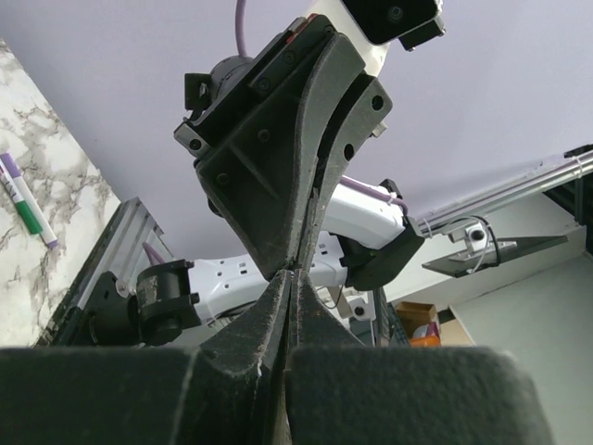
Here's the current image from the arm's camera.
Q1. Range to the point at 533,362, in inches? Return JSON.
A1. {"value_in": 105.5}

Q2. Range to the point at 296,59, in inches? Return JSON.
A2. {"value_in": 7.8}

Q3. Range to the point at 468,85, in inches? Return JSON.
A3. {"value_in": 28.0}

